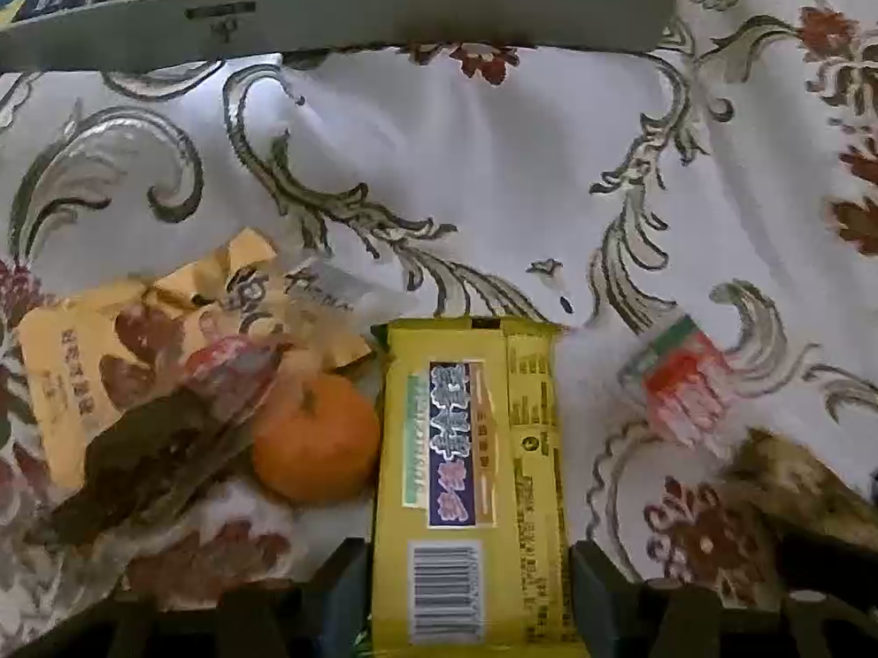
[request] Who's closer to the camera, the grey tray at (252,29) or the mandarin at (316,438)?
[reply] Between the mandarin at (316,438) and the grey tray at (252,29), the nearer to the camera turns out to be the mandarin.
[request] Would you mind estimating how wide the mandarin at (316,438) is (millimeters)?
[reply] The mandarin at (316,438) is roughly 36 millimeters across.
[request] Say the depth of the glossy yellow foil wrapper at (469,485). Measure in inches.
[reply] Measured from the camera, the glossy yellow foil wrapper at (469,485) is 6.3 inches away.
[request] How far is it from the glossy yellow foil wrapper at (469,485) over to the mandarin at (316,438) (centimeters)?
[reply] The glossy yellow foil wrapper at (469,485) and the mandarin at (316,438) sit about 4.0 centimeters from each other.
